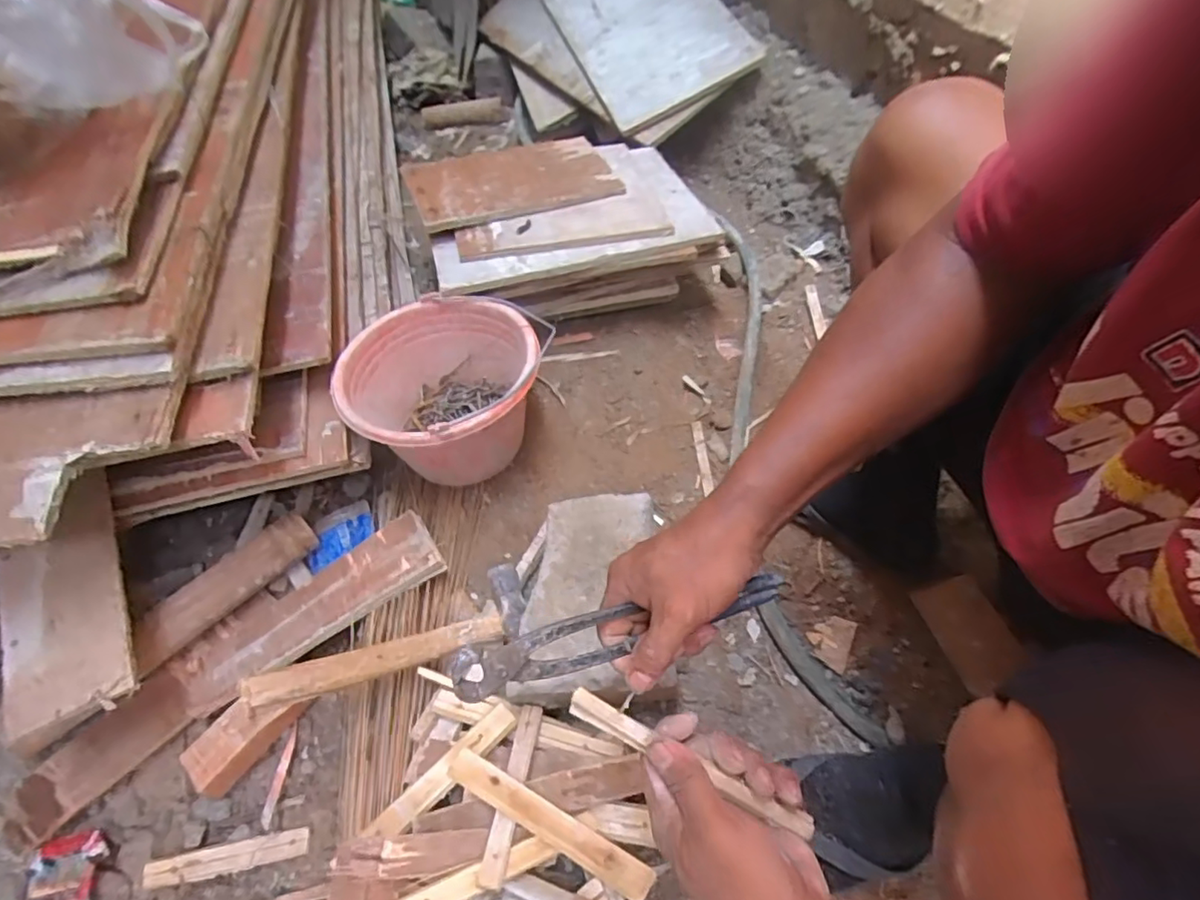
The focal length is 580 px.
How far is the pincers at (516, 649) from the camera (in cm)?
38.2
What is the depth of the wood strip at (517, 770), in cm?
52.6
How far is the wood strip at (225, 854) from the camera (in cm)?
57.6
